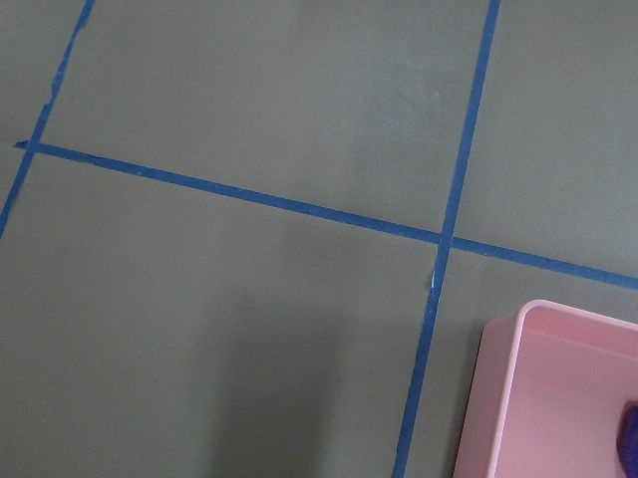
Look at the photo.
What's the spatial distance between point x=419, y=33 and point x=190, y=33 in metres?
I'd say 0.226 m.
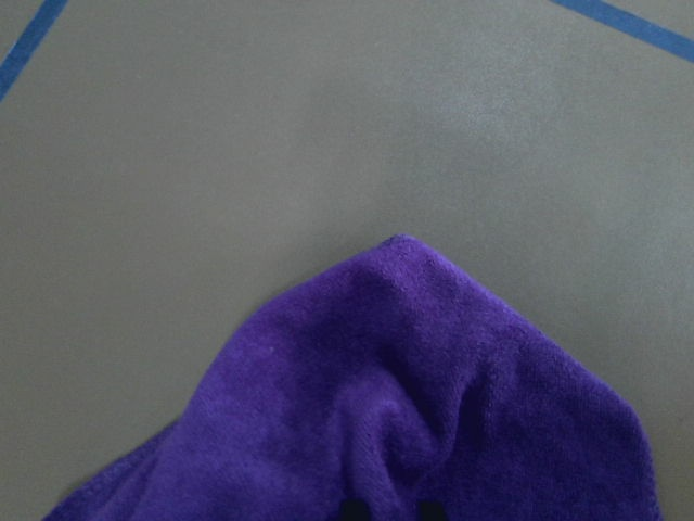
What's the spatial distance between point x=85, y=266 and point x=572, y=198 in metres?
I'd say 0.196 m.
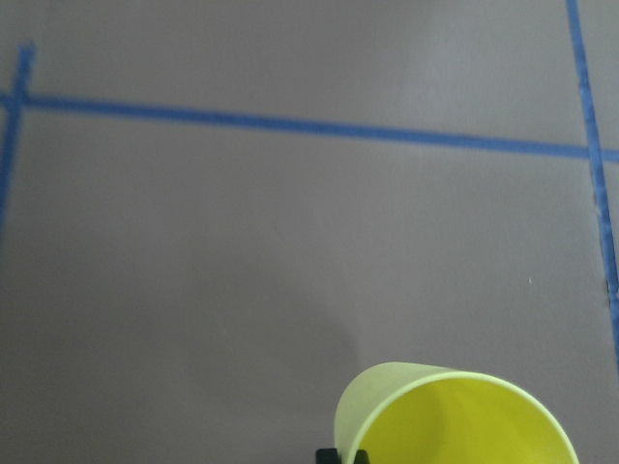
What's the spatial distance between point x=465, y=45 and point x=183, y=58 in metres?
I'd say 0.207 m.
